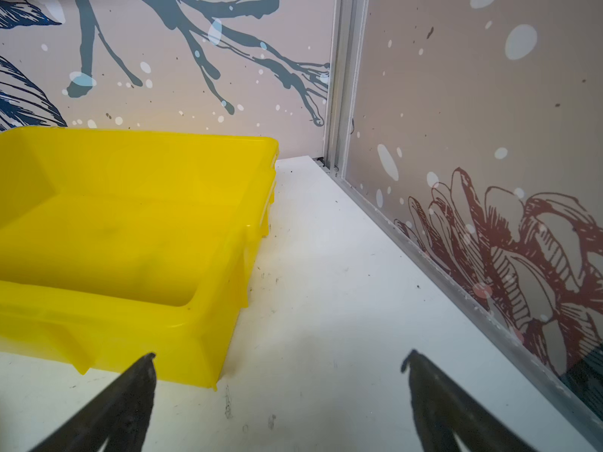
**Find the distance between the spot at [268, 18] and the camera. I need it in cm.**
38.3cm

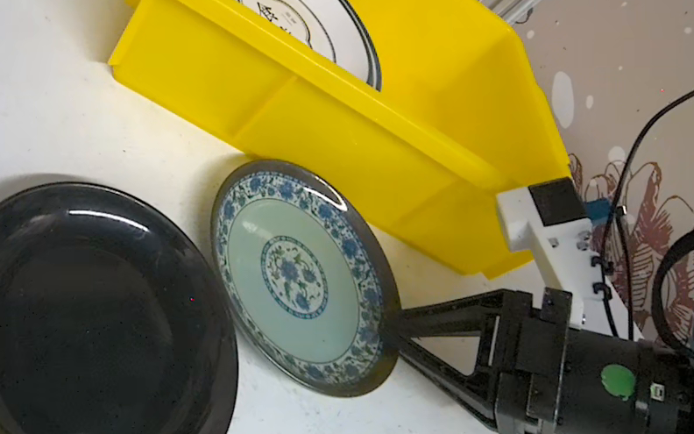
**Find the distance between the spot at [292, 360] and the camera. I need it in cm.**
35.6cm

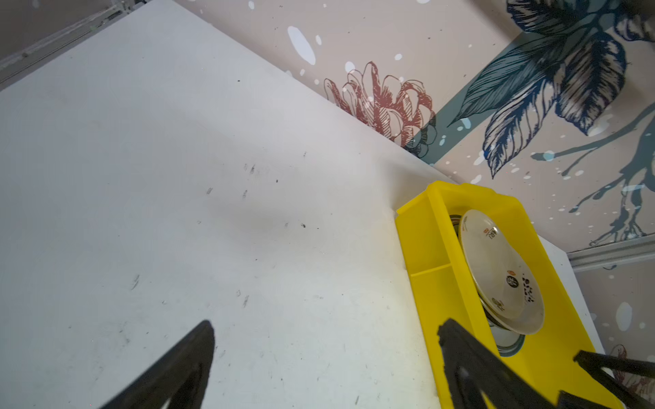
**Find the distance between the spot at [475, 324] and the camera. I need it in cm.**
25.1cm

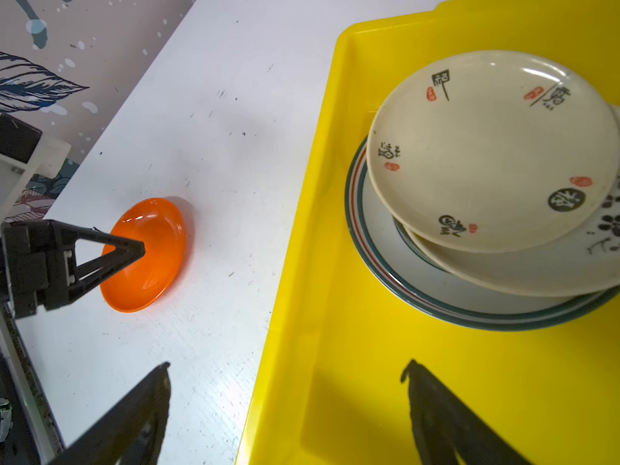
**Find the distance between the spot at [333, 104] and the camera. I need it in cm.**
21.8cm

